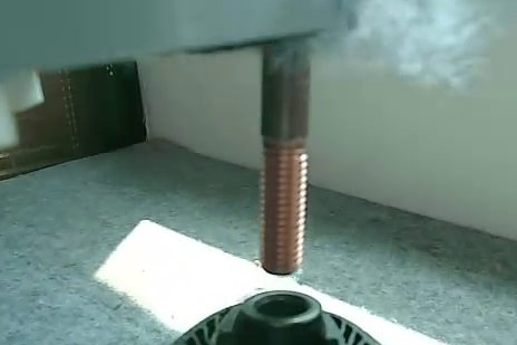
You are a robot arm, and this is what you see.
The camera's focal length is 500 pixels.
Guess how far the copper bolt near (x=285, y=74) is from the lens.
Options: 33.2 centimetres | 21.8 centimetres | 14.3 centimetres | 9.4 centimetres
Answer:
9.4 centimetres
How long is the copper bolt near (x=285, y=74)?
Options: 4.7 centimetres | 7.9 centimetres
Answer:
4.7 centimetres
